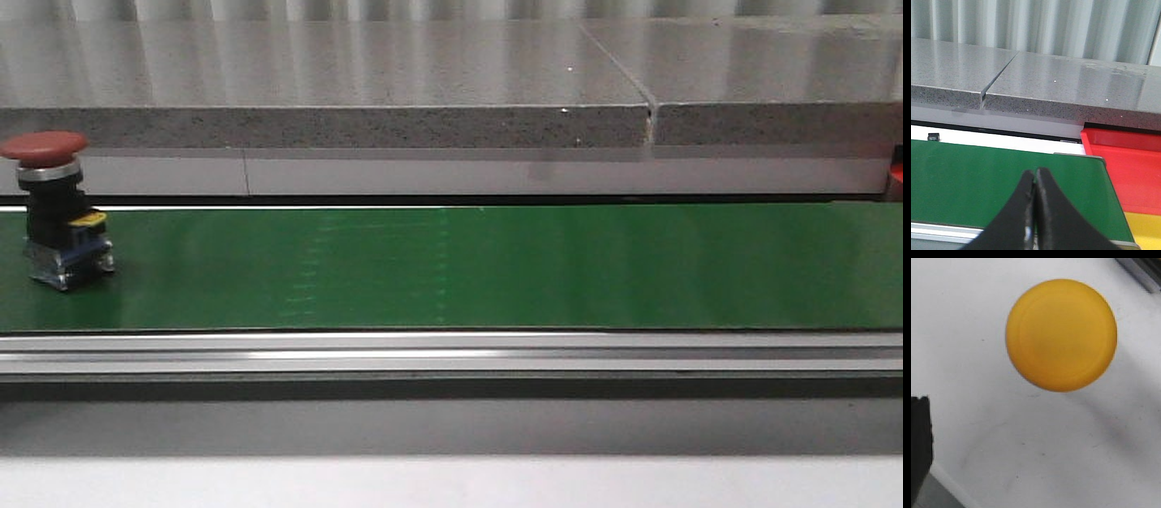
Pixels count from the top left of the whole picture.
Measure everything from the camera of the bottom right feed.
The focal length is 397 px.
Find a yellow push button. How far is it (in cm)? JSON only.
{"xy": [1060, 334], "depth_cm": 13.5}
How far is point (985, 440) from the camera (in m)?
0.203
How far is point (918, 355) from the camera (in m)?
0.204
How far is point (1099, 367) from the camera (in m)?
0.135
